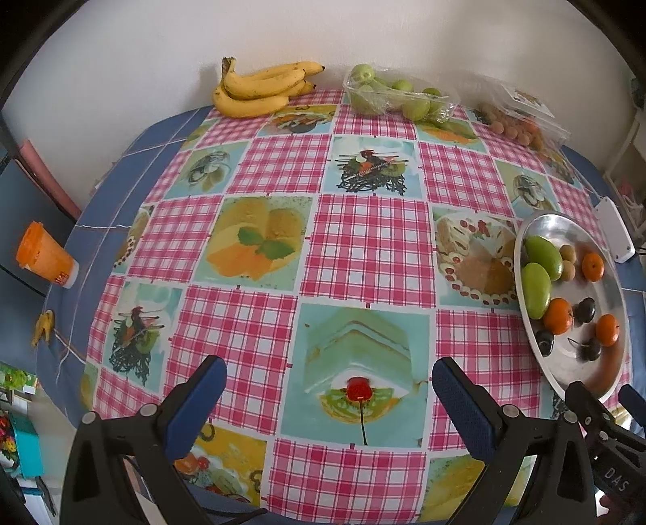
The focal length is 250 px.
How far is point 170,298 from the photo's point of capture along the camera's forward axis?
22.6 cm

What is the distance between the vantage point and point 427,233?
23.3cm

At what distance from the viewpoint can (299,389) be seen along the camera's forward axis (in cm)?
18.3

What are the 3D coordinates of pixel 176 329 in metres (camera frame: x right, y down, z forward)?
(-0.151, 0.046, 0.212)

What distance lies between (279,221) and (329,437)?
210 mm

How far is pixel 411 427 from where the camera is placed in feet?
0.531

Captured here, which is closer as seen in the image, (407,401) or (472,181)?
(407,401)

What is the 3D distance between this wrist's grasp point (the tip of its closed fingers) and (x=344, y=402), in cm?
7.4

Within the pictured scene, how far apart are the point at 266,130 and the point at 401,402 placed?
0.404 m

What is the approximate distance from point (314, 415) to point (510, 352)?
0.600ft

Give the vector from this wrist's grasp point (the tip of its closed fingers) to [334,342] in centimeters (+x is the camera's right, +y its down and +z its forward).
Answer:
(0.6, 1.2, 6.7)

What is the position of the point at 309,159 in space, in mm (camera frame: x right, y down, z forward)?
(-22, -160, 291)

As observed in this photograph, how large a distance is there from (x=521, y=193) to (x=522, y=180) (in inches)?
1.38

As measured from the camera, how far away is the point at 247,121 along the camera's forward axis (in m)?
0.362

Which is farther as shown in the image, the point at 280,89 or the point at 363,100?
the point at 280,89

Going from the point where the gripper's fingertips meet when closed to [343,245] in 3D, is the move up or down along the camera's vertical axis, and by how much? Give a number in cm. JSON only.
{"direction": "up", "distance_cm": 7.2}

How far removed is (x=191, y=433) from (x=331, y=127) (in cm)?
38.5

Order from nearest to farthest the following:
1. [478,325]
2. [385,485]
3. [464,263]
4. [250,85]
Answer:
[385,485] < [478,325] < [464,263] < [250,85]

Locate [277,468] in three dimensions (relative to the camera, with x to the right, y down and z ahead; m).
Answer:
(-0.039, 0.146, 0.153)

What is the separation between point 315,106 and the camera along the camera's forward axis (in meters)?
0.363

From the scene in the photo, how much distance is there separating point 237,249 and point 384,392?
19.5 centimetres

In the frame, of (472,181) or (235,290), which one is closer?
(235,290)

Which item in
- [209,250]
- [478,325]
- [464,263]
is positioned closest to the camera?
[478,325]

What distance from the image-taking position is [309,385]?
7.24 inches

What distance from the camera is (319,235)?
0.242 meters

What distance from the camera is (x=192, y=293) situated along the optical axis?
0.227m

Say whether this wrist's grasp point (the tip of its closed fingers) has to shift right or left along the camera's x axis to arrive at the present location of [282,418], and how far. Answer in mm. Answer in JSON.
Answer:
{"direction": "left", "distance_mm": 35}
